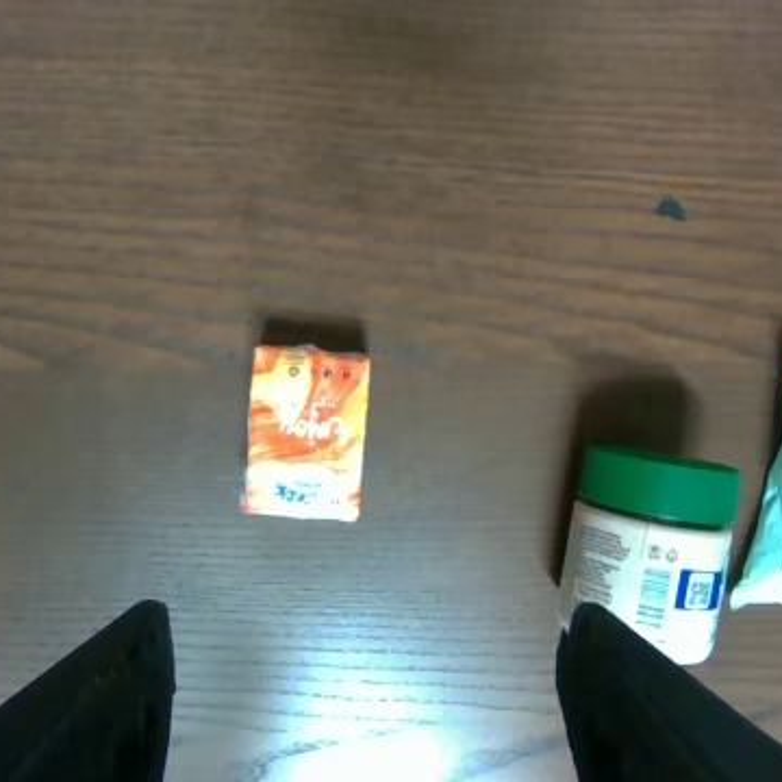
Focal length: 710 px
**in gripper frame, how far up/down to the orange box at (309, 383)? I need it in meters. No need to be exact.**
0.06 down

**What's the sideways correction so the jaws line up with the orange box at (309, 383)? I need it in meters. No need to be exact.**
0.02 left

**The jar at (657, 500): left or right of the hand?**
right

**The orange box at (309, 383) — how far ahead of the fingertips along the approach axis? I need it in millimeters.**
207

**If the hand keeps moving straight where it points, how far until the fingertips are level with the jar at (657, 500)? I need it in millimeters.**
167

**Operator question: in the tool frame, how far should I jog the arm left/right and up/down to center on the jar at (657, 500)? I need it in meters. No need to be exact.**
0.12 right and 0.09 down

